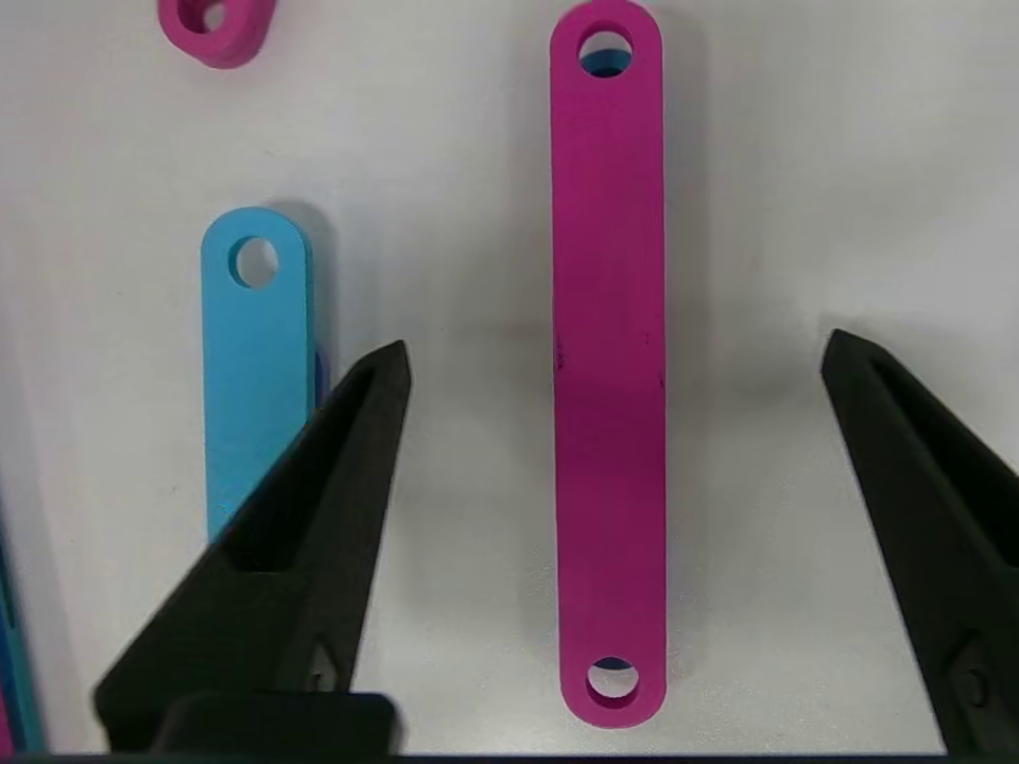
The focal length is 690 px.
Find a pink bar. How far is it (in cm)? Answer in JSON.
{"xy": [610, 530], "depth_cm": 12.4}
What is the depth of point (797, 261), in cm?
12.9
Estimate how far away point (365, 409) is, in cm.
10.7
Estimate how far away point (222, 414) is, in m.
0.127
